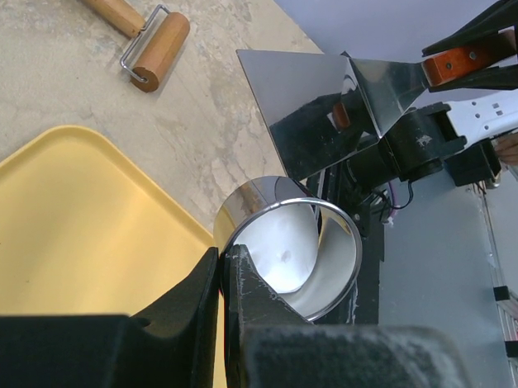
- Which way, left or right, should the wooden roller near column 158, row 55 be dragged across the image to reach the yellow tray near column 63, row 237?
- left
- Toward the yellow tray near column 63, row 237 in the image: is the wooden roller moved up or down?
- down
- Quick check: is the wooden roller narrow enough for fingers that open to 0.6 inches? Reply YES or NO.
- NO
